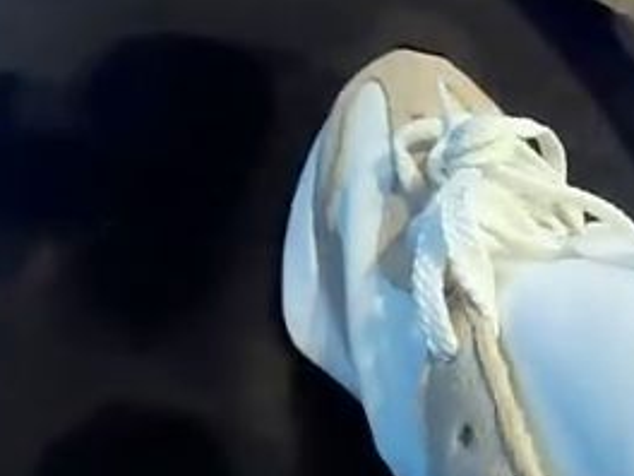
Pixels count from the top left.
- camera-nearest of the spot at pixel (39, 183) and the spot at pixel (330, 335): the spot at pixel (330, 335)
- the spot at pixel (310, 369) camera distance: 18.4cm
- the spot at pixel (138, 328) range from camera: 17.9cm
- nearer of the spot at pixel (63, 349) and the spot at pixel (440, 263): the spot at pixel (440, 263)
